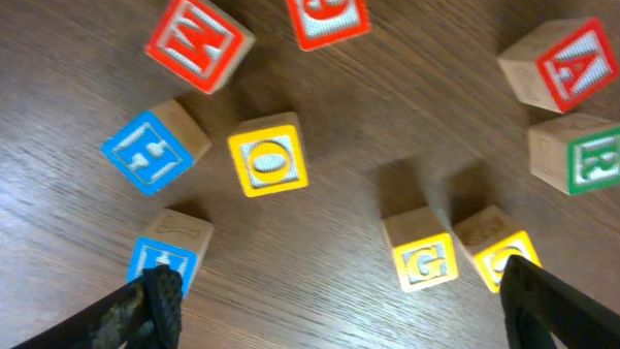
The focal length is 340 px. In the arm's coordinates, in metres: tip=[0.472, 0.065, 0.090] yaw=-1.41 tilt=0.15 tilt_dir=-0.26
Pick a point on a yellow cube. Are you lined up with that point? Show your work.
Yellow cube: at (264, 141)
Where the gripper would land: (318, 170)
Offset right in the picture ≈ -0.024 m
Offset up in the picture ≈ 0.024 m
Picture right, in the arm's axes = (cos(yaw), sin(yaw)) = (cos(-1.41), sin(-1.41)) = (0.160, -0.987)
Picture up, in the arm's axes = (-sin(yaw), cos(yaw)) = (0.987, 0.160)
Move = offset right × picture right + offset up × picture up = -0.024 × (0.160, -0.987) + 0.024 × (0.987, 0.160) = (0.020, 0.028) m
New position = tip + move = (0.472, 0.065) + (0.020, 0.028) = (0.492, 0.093) m
Length of the move = √(0.020² + 0.028²) = 0.034 m
Lined up (within 0.02 m)? 0.034 ≥ 0.02, so no
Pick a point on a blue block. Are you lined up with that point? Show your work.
Blue block: at (155, 254)
Where the gripper would land: (318, 170)
Offset right in the picture ≈ -0.081 m
Offset up in the picture ≈ -0.033 m
Picture right, in the arm's axes = (cos(yaw), sin(yaw)) = (cos(-1.41), sin(-1.41)) = (0.160, -0.987)
Picture up, in the arm's axes = (-sin(yaw), cos(yaw)) = (0.987, 0.160)
Move = offset right × picture right + offset up × picture up = -0.081 × (0.160, -0.987) + (-0.033) × (0.987, 0.160) = (-0.046, 0.075) m
New position = tip + move = (0.472, 0.065) + (-0.046, 0.075) = (0.426, 0.140) m
Length of the move = √((-0.046)² + 0.075²) = 0.088 m
Lined up (within 0.02 m)? 0.088 ≥ 0.02, so no
